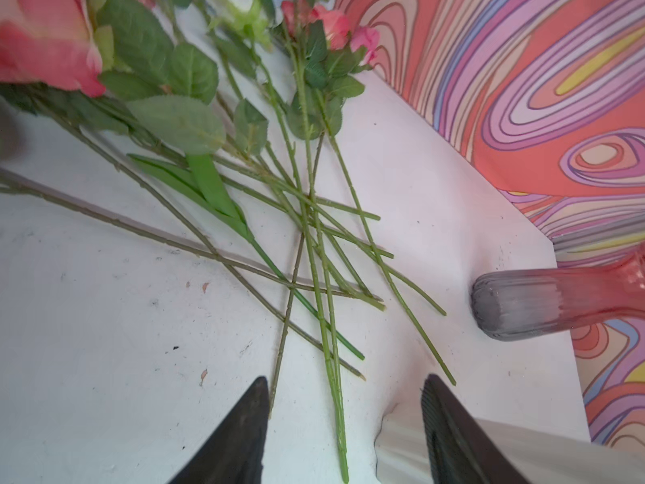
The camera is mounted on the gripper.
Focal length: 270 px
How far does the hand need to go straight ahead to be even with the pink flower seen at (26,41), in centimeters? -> 10.5 centimeters.
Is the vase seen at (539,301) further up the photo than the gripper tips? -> Yes.
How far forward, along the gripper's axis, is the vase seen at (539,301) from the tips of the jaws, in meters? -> 0.232 meters.
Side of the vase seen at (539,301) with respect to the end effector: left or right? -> Right.
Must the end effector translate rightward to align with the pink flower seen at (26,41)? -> No.
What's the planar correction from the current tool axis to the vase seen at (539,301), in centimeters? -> 26.9 centimeters to the right and 15.3 centimeters down.
